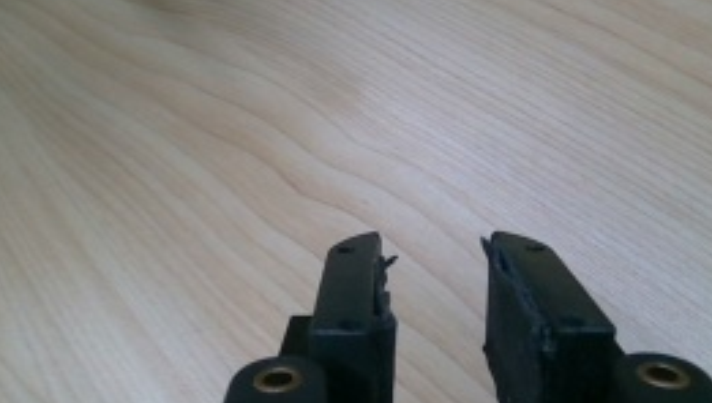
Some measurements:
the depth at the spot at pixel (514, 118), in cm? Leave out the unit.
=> 20.6
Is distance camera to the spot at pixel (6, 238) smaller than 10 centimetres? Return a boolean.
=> False
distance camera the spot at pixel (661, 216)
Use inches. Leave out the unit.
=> 6.9
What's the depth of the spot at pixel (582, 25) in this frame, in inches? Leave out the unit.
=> 8.6
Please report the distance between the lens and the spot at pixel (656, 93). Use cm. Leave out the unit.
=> 19.8
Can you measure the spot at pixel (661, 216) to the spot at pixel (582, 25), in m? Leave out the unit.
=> 0.082
